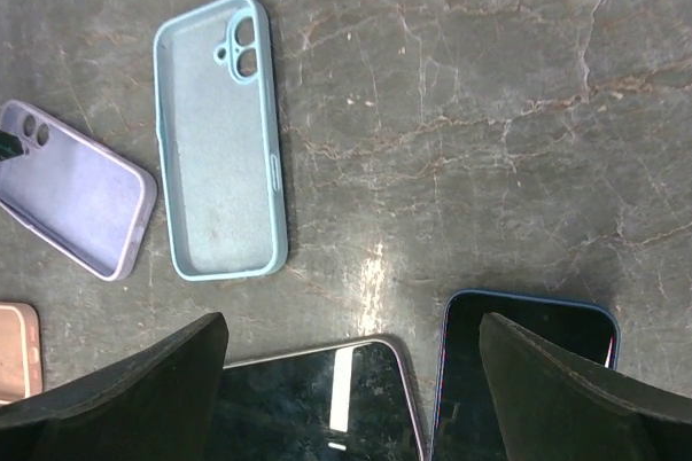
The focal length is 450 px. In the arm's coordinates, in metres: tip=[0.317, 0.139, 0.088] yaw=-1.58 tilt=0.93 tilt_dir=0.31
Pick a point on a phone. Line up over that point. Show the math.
Phone: pixel (318, 415)
Going straight down, the gripper lands at: (415, 303)
Offset right in the picture ~ -0.050 m
Offset up in the picture ~ -0.059 m
Picture right, in the arm's axes = (cos(yaw), sin(yaw)) = (cos(-1.58), sin(-1.58)) = (-0.009, -1.000)
Picture up, in the arm's axes = (-sin(yaw), cos(yaw)) = (1.000, -0.009)
Move = offset right * picture right + offset up * picture up = -0.050 * (-0.009, -1.000) + (-0.059) * (1.000, -0.009) = (-0.059, 0.051) m
New position = tip + move = (0.317, 0.139) + (-0.059, 0.051) = (0.258, 0.190) m
Length of the move = sqrt((-0.059)**2 + 0.051**2) = 0.078 m
Lined up to begin with (within 0.02 m)? 0.078 >= 0.02, so no
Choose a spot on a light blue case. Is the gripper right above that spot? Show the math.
Light blue case: pixel (216, 108)
Going straight down, the gripper lands at: (415, 303)
Offset right in the picture ~ -0.112 m
Offset up in the picture ~ 0.109 m
Picture right, in the arm's axes = (cos(yaw), sin(yaw)) = (cos(-1.58), sin(-1.58)) = (-0.009, -1.000)
Picture up, in the arm's axes = (-sin(yaw), cos(yaw)) = (1.000, -0.009)
Move = offset right * picture right + offset up * picture up = -0.112 * (-0.009, -1.000) + 0.109 * (1.000, -0.009) = (0.110, 0.111) m
New position = tip + move = (0.317, 0.139) + (0.110, 0.111) = (0.427, 0.250) m
Length of the move = sqrt(0.110**2 + 0.111**2) = 0.156 m
Lined up (within 0.02 m)? 0.156 >= 0.02, so no
